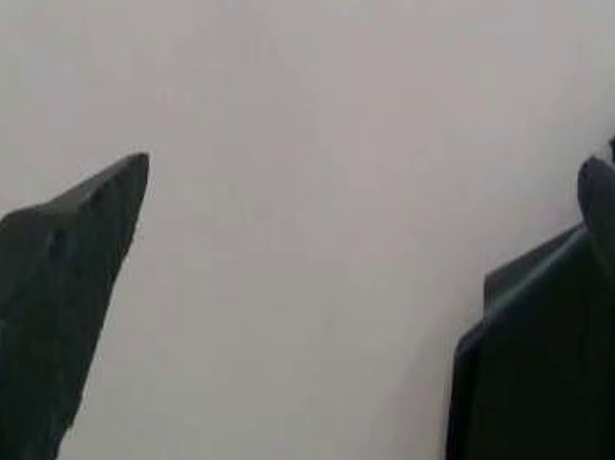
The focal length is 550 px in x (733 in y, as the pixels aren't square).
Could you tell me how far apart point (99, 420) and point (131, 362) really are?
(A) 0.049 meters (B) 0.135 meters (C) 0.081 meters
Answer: A
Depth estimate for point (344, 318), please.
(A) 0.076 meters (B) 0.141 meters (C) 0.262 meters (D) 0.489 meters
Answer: D
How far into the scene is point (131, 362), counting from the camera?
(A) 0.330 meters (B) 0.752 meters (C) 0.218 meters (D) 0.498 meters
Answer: D
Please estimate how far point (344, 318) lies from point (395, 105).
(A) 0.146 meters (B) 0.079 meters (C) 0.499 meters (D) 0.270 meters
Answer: A
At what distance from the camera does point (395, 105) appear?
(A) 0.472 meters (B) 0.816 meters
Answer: A
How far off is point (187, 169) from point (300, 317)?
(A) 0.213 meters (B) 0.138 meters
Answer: B
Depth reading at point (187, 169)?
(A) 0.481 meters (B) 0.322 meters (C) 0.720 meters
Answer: A
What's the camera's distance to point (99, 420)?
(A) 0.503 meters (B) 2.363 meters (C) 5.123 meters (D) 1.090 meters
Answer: A
